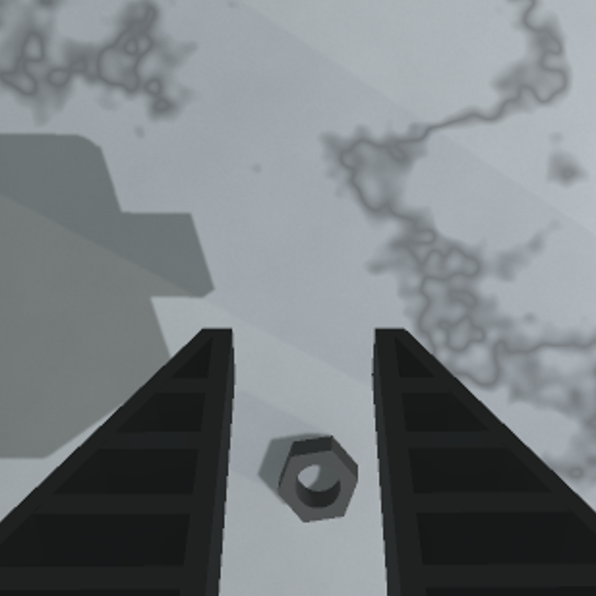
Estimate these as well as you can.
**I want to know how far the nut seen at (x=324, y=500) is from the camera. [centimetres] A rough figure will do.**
26 centimetres

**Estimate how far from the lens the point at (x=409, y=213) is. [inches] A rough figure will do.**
10 inches

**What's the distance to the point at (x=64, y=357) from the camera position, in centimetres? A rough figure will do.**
26 centimetres

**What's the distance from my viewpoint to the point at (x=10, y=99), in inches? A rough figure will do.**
10 inches

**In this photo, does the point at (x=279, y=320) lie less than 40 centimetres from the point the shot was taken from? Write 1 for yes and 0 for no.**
1

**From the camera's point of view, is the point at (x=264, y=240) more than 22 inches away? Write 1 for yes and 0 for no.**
0

